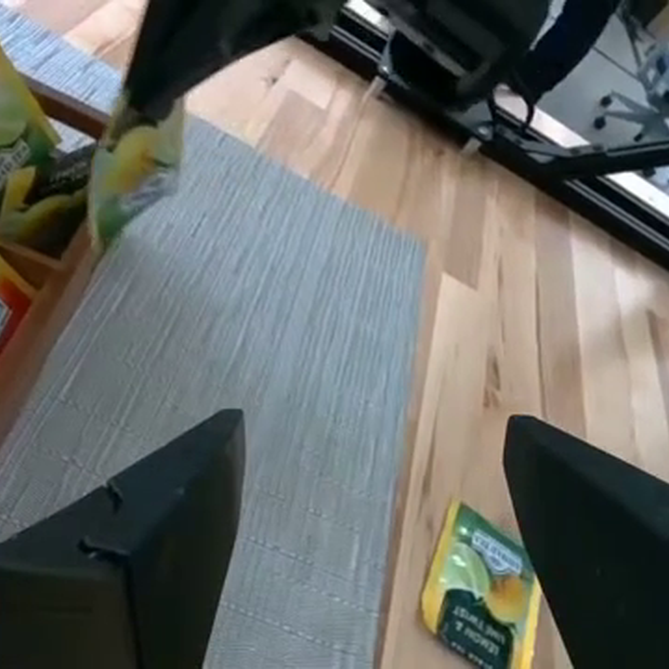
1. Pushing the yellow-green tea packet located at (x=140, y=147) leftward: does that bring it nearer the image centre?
no
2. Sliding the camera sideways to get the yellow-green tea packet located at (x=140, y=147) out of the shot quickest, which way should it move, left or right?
right
